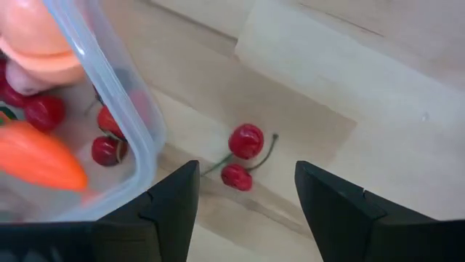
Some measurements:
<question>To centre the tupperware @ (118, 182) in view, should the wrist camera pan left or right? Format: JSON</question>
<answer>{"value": "left"}</answer>
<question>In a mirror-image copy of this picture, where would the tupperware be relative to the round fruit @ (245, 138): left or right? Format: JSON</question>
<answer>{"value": "right"}</answer>
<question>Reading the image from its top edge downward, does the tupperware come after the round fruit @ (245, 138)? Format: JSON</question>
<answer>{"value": "yes"}</answer>
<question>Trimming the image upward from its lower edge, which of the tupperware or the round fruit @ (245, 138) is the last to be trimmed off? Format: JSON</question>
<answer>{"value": "the round fruit"}</answer>
